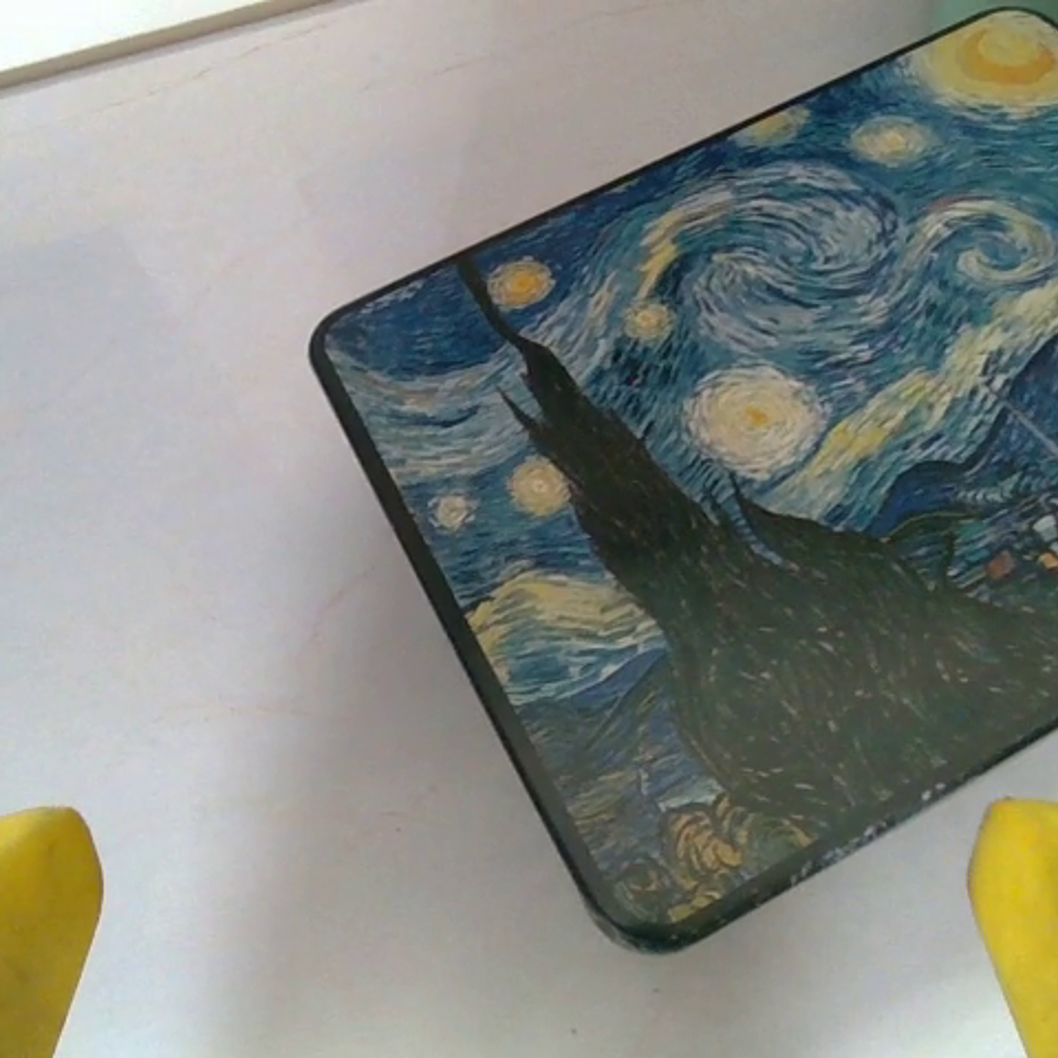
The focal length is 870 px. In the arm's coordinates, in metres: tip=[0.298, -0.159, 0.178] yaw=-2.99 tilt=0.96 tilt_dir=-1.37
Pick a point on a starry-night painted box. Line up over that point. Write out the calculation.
Starry-night painted box: at (803, 508)
Spot straight below the gripper: (580, 945)
Gap right in the image ≈ 0.056 m
Gap up in the image ≈ 0.083 m
Image right, in the arm's axes = (cos(yaw), sin(yaw)) = (cos(-2.99), sin(-2.99)) = (-0.989, -0.151)
Image up, in the arm's axes = (-sin(yaw), cos(yaw)) = (0.151, -0.989)
Move = gap right × image right + gap up × image up = 0.056 × (-0.989, -0.151) + 0.083 × (0.151, -0.989) = (-0.043, -0.091) m
Target = tip + move = (0.298, -0.159) + (-0.043, -0.091) = (0.255, -0.250) m
Length of the move = √((-0.043)² + (-0.091)²) = 0.101 m
Already lined up (within 0.02 m)? 0.101 ≥ 0.02, so no
